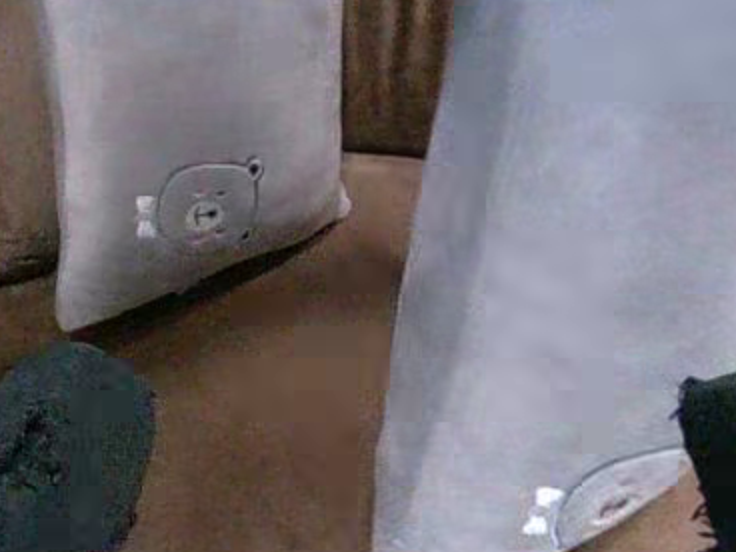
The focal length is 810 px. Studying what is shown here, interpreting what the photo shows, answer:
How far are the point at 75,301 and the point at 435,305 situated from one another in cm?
29.0

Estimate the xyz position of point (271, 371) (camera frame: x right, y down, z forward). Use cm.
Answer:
(-6.8, 6.7, 56.8)

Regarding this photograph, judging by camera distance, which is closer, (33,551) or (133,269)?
(33,551)

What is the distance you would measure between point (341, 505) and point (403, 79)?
406mm

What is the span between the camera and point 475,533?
414mm

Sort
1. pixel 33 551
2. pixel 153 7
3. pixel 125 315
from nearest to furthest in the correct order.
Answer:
pixel 33 551 → pixel 153 7 → pixel 125 315

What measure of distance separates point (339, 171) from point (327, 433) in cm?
23.1

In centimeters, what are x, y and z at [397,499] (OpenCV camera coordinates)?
(1.5, 11.6, 41.8)

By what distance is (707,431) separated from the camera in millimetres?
99

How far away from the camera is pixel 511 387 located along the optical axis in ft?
1.201

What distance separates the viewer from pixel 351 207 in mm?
702

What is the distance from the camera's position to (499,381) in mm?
364

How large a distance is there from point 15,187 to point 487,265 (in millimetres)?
368

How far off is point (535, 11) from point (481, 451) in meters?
0.199

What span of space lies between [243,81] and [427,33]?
0.257m

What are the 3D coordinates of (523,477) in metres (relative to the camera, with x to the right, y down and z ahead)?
(0.076, 0.099, 0.396)

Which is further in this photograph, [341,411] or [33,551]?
[341,411]

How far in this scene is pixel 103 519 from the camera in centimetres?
8.1

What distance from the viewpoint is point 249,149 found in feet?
1.831

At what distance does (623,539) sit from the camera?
541 mm

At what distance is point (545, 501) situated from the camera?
40.7 cm

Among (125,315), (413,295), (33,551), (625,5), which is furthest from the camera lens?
(125,315)

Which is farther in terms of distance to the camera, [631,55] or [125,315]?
[125,315]
